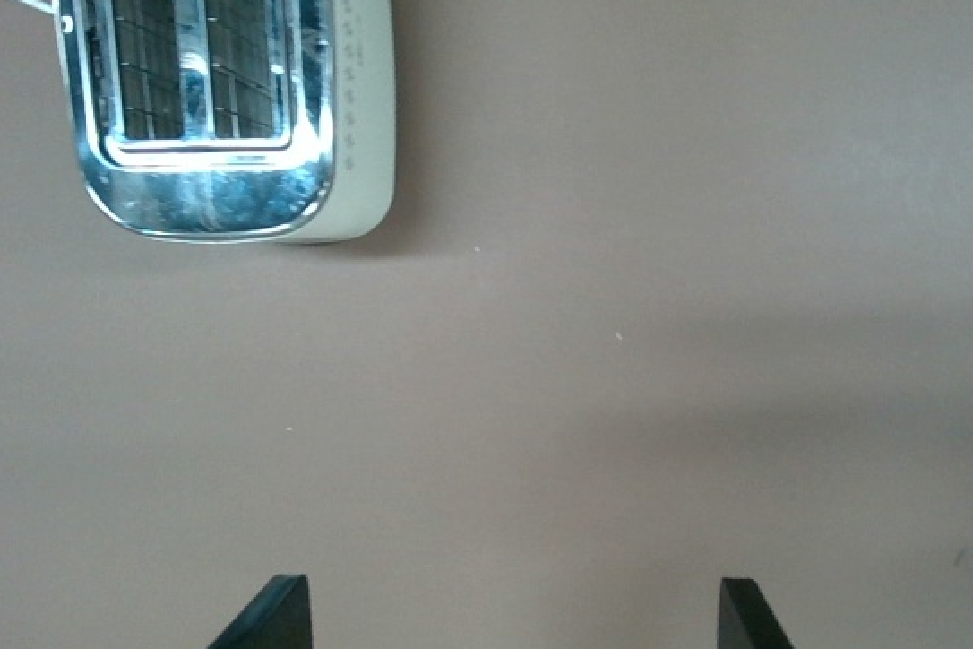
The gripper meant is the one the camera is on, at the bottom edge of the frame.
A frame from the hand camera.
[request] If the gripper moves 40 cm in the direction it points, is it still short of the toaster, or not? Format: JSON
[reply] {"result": false}
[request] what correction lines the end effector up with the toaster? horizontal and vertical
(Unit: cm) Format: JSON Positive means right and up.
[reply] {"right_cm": -18.8, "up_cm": 22.7}
